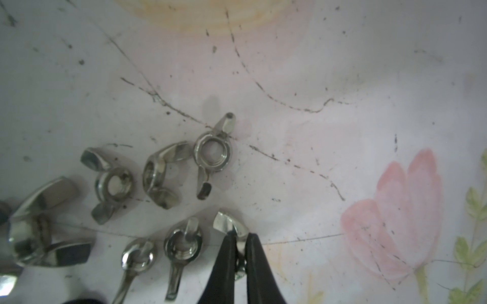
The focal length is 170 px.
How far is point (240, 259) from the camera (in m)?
0.09
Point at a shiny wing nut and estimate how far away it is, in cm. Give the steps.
Pixel: (176, 152)
Endpoints: (156, 203), (172, 144)
Size in pixels = √((172 - 156)² + (203 - 144)²) = 61 px
Actual size ≈ 2.9 cm
Distance = focal length · actual size / size in pixels = 170 · 2.9 / 61 = 8.1 cm
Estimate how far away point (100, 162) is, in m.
0.08
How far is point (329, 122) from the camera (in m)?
0.11
